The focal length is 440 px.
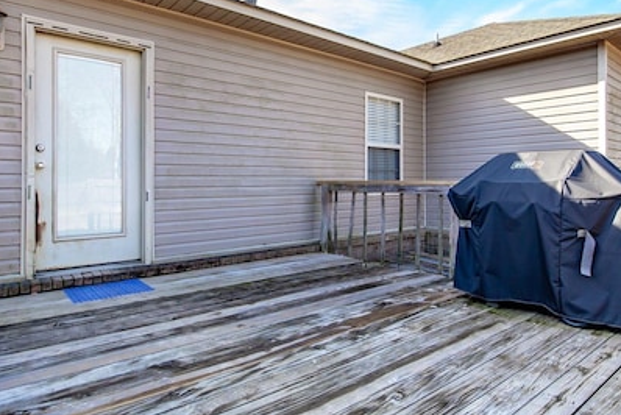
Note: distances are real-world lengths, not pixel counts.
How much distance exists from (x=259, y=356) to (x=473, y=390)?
3.71 feet

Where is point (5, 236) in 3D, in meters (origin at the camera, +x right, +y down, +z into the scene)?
(-2.58, 0.24, 3.61)

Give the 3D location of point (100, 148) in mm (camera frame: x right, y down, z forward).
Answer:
(-2019, -561, 4137)

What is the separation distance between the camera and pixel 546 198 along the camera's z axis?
313cm

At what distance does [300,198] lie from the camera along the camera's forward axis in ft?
18.7

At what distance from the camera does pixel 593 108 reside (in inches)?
219

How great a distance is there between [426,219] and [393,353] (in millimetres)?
4896

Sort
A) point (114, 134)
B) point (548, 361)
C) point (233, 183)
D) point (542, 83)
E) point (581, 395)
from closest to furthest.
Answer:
point (581, 395) → point (548, 361) → point (114, 134) → point (233, 183) → point (542, 83)

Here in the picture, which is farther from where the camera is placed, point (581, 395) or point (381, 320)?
point (381, 320)

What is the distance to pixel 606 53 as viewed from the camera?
545 centimetres

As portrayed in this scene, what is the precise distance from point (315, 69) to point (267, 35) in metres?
0.86

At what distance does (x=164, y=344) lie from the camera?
2650 mm

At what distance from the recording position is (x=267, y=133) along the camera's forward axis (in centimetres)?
531

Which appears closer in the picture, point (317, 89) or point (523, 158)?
point (523, 158)

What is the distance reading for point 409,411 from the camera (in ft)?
6.35

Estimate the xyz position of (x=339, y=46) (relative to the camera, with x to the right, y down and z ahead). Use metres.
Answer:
(0.36, -2.05, 5.60)

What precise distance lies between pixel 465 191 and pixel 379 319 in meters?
1.28

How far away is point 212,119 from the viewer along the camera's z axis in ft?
15.8

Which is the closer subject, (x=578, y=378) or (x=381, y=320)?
(x=578, y=378)

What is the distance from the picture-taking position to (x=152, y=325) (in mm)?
2974

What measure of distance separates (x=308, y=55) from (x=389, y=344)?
4.18 meters

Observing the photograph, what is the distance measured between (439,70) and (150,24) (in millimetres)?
4229

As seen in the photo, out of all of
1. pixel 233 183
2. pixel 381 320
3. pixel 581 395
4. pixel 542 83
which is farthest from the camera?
pixel 542 83
